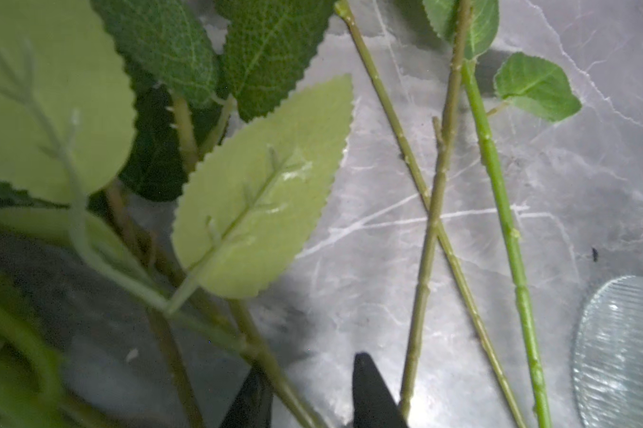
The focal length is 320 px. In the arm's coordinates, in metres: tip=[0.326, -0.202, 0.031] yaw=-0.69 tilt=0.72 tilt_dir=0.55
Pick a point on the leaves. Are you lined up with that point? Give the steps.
Leaves: at (263, 194)
Going straight down, the gripper lands at: (298, 358)
Gap right in the picture ~ -0.019 m
Gap up in the picture ~ 0.045 m
Picture right, in the arm's axes = (cos(yaw), sin(yaw)) = (cos(-0.69), sin(-0.69)) = (0.771, -0.637)
Picture up, in the arm's axes = (-sin(yaw), cos(yaw)) = (0.637, 0.771)
Move = gap right * picture right + gap up * picture up = -0.019 * (0.771, -0.637) + 0.045 * (0.637, 0.771) = (0.014, 0.047) m
Goal = tip + move = (0.326, -0.202) + (0.014, 0.047) = (0.340, -0.155) m
Distance to move = sqrt(0.014**2 + 0.047**2) = 0.049 m
Lined up (within 0.02 m)? 0.049 >= 0.02, so no
